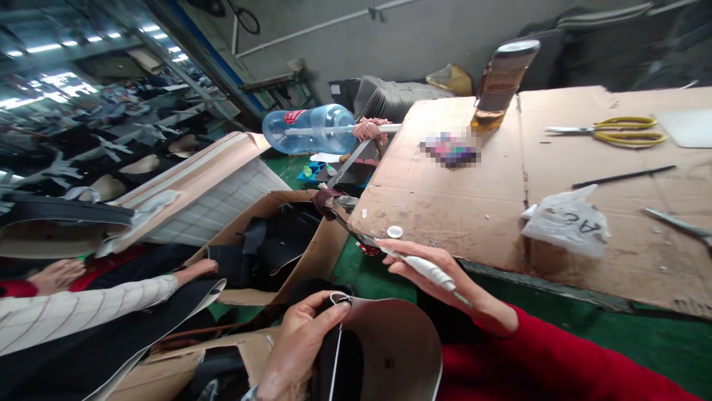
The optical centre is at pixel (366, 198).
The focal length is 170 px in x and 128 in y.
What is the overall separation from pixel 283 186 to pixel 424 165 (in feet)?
3.435

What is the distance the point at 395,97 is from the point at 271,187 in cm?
99.7

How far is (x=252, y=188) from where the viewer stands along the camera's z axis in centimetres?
105.5

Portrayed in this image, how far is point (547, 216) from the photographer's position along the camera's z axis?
0.884ft

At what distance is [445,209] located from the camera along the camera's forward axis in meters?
0.370

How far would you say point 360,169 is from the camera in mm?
1281

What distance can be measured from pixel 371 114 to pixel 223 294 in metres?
1.272

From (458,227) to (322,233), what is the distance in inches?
22.81

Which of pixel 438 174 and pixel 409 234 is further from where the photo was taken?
pixel 438 174

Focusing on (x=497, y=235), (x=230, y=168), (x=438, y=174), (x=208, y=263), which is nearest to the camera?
(x=497, y=235)

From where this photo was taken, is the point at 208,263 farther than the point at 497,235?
Yes

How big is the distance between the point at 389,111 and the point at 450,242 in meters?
0.877

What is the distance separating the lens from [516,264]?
0.285 metres

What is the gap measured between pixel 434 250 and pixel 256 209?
1.033 metres

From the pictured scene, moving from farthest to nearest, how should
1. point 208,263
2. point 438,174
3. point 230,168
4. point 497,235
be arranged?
point 230,168 → point 208,263 → point 438,174 → point 497,235

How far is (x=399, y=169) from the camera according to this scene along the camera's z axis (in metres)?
0.472

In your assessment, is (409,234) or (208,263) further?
(208,263)

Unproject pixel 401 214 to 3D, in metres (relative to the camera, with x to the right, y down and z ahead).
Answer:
(0.078, 0.048, 0.385)

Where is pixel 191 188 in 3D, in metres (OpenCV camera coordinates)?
(-0.877, -0.066, 0.867)

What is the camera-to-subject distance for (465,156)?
44.7cm

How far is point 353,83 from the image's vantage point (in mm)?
1423

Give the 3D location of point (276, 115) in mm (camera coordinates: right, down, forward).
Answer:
(-394, -476, 756)

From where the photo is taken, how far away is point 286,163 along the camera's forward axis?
197.9cm
